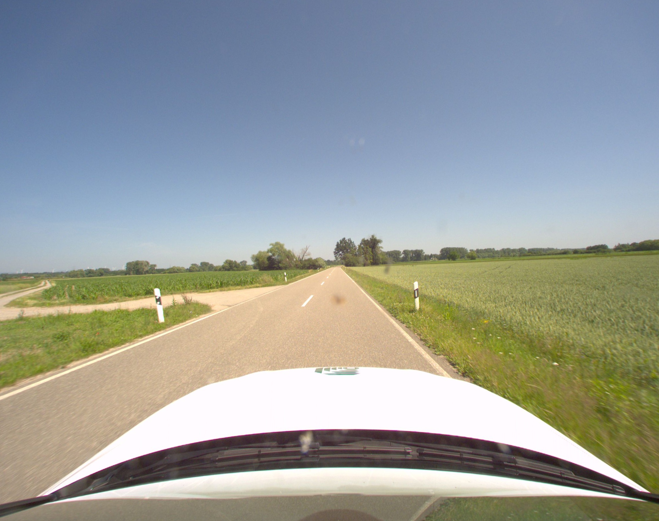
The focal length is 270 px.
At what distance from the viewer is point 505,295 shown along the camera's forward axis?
9480mm

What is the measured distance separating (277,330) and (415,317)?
3.55 metres

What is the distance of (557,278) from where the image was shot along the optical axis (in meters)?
17.3

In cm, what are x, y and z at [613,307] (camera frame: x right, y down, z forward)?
(696, 112, 653)

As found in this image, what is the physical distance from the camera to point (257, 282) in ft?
88.1

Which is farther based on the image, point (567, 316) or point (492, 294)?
point (492, 294)

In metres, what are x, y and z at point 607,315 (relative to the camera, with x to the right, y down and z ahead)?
(6.28, 1.24, 6.03)

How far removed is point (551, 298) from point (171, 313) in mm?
12064

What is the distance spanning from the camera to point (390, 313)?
27.8 feet

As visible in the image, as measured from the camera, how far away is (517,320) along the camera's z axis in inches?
245

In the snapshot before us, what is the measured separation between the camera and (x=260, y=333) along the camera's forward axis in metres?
6.23

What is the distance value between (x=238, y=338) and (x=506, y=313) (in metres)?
6.39

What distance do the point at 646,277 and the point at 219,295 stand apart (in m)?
24.3

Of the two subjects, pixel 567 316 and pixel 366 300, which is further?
pixel 366 300

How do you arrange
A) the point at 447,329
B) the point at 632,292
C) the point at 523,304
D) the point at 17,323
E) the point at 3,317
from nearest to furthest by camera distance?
the point at 447,329
the point at 523,304
the point at 632,292
the point at 17,323
the point at 3,317

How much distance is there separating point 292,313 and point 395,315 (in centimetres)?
326

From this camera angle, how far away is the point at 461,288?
490 inches

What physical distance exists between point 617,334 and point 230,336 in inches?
295

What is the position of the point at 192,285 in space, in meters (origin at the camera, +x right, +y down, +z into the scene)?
(-14.69, 2.65, 29.28)

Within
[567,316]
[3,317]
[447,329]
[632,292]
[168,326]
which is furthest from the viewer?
[3,317]

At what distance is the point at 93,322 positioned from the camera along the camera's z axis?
30.3ft

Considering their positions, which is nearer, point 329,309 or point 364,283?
point 329,309

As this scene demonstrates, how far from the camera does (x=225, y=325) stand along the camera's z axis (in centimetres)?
719
